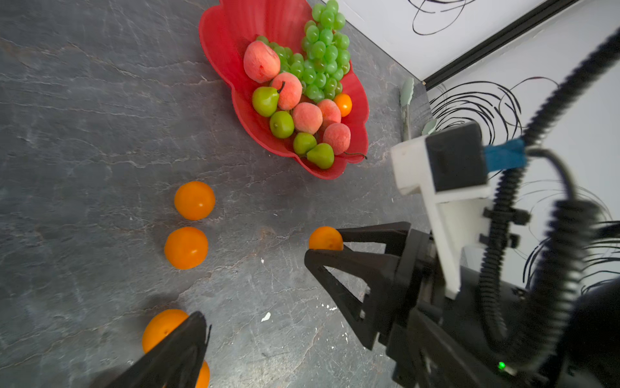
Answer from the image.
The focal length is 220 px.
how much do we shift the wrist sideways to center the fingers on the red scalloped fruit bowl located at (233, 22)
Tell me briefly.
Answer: Should be 8.4 cm to the left.
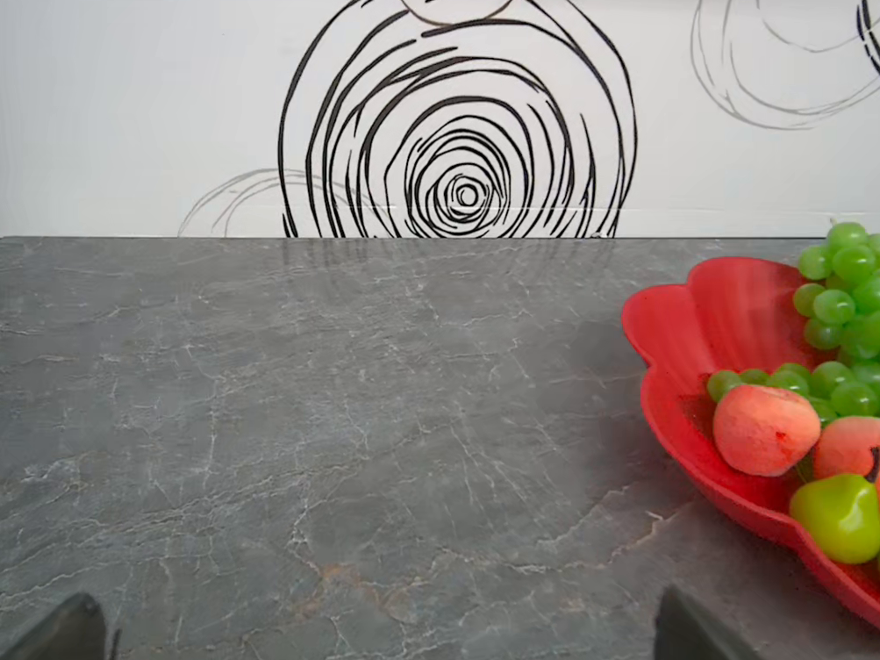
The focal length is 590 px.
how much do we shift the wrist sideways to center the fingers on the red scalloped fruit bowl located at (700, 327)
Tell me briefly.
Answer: Should be 18.8 cm to the right.
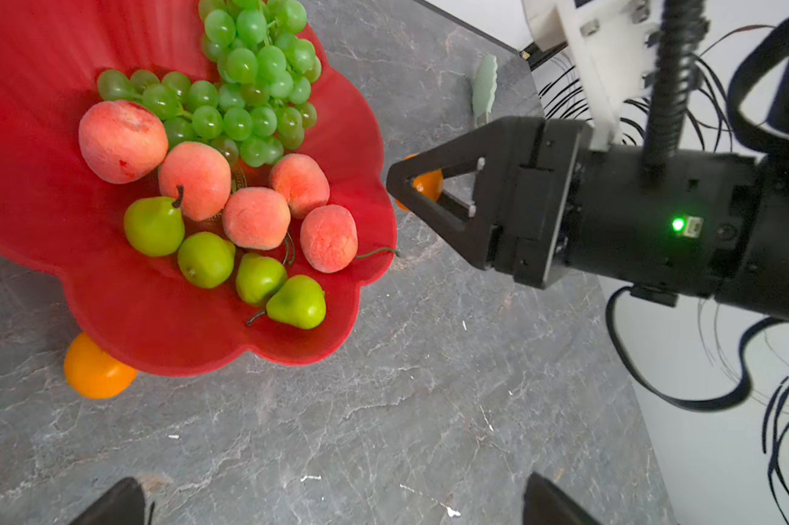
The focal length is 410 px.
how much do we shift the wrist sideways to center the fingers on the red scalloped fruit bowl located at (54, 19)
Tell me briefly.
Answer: Should be 15.0 cm to the left.
